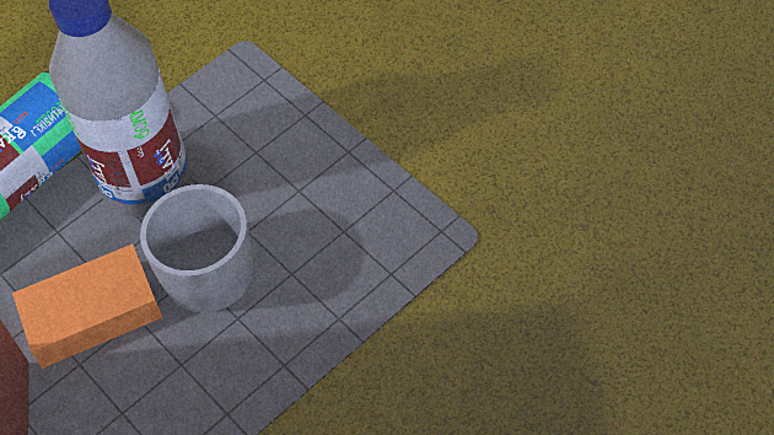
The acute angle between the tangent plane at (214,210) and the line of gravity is 3°.
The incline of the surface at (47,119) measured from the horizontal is 35°.
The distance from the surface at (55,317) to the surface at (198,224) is 4 inches.
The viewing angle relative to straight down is 32°.
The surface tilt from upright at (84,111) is 0°.
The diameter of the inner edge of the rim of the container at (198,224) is 2 inches.
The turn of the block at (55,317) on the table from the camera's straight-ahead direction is 70°.
